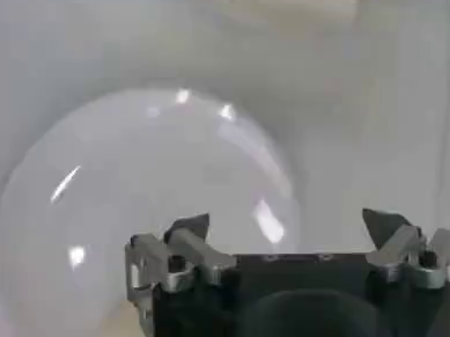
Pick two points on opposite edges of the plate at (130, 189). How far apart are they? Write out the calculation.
Actual size ≈ 29.7 cm
Edges: (1, 252), (275, 143)
Size in the image = √((275 - 1)² + (252 - 143)²) = 295 px
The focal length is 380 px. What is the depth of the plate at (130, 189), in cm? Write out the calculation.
Distance from the camera = focal length × actual size / size in the image = 380 × 29.7 / 295 = 38.3 cm
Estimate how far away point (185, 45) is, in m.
0.442
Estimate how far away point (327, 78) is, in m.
0.496
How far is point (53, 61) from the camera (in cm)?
39.8
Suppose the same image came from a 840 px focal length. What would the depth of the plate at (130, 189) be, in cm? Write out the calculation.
Distance from the camera = focal length × actual size / size in the image = 840 × 29.7 / 295 = 84.6 cm
